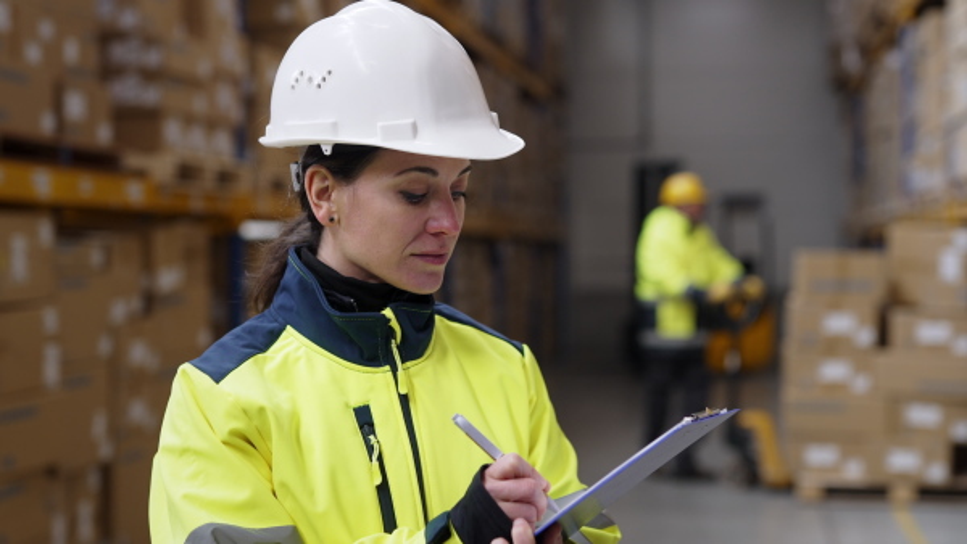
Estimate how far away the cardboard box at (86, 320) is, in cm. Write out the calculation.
Edges: (84, 288), (84, 362)
Actual size ≈ 28.4 cm
Size in pixels = 362 − 288 = 74 px
Focal length ≈ 1050 px
Distance from the camera = focal length × actual size ÷ size in pixels = 1050 × 28.4 ÷ 74 = 403.0 cm
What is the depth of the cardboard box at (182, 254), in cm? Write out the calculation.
Edges: (177, 220), (177, 292)
Actual size ≈ 32.3 cm
Size in pixels = 292 − 220 = 72 px
Distance from the camera = focal length × actual size ÷ size in pixels = 1050 × 32.3 ÷ 72 = 471.0 cm
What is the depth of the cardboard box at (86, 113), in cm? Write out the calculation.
Edges: (85, 79), (85, 147)
Actual size ≈ 26.0 cm
Size in pixels = 147 − 79 = 68 px
Distance from the camera = focal length × actual size ÷ size in pixels = 1050 × 26.0 ÷ 68 = 401.5 cm
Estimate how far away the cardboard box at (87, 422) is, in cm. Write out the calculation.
Edges: (84, 369), (84, 464)
Actual size ≈ 35.7 cm
Size in pixels = 464 − 369 = 95 px
Distance from the camera = focal length × actual size ÷ size in pixels = 1050 × 35.7 ÷ 95 = 394.6 cm
